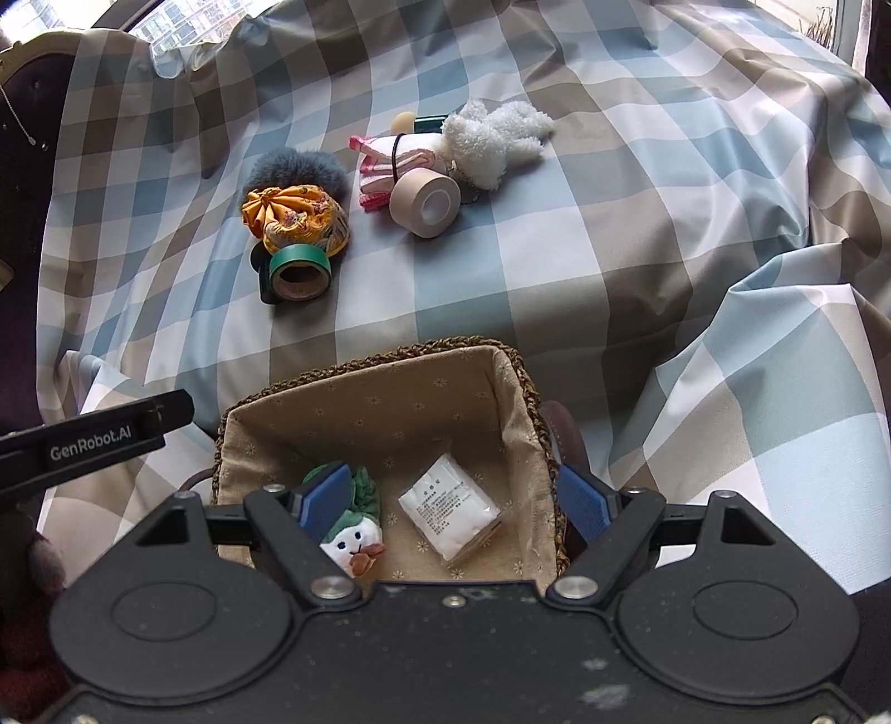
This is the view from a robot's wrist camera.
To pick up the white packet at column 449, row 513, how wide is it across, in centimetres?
Around 6.2 centimetres
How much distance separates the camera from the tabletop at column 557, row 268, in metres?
Around 0.261 metres
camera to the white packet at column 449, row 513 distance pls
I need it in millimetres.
Around 271 millimetres
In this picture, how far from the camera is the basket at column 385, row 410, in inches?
Around 11.5 inches
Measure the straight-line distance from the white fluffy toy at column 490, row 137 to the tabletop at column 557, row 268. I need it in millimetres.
Around 117 millimetres
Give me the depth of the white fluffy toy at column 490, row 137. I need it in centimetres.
Around 27.9 centimetres
